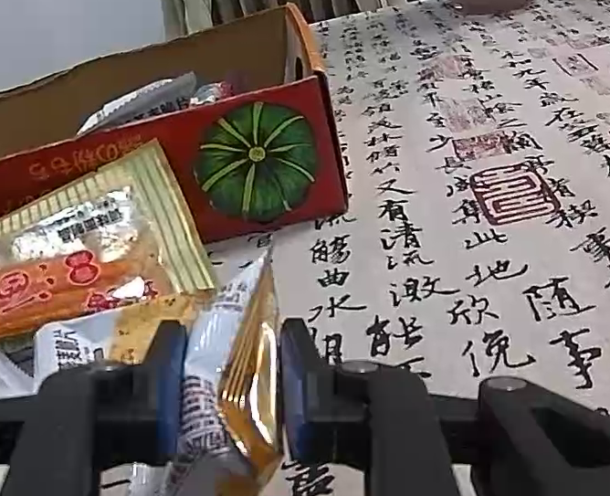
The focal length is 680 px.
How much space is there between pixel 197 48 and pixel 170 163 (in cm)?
22.3

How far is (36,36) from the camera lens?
68.91 inches

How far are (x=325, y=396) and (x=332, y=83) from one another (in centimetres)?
46.2

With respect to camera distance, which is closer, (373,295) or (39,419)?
(39,419)

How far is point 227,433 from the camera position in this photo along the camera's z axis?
113mm

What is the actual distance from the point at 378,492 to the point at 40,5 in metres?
2.05

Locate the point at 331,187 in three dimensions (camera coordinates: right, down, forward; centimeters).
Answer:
(1.3, -2.9, 32.4)

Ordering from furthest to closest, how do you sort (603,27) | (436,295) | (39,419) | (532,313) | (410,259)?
(603,27) > (410,259) > (436,295) > (532,313) > (39,419)

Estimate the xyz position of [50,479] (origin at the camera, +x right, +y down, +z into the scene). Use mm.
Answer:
(-26, 25, 66)

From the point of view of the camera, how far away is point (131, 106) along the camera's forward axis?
30.0 cm

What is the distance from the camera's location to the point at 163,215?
297mm

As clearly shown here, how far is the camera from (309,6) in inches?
57.16

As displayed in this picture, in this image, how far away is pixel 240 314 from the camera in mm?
139

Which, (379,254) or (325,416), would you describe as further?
(379,254)

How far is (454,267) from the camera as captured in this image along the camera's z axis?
26.9cm

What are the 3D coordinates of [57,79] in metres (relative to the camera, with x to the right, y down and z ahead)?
(-0.195, -0.133, 0.502)

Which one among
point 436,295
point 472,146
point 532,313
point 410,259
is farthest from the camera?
point 472,146

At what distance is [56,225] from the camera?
29.1cm

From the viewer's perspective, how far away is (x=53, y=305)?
0.26 m

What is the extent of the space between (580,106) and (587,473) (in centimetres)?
35.2

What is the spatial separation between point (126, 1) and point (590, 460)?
2.04 meters

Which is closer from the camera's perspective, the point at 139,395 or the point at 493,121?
the point at 139,395

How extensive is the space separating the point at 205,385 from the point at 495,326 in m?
0.14
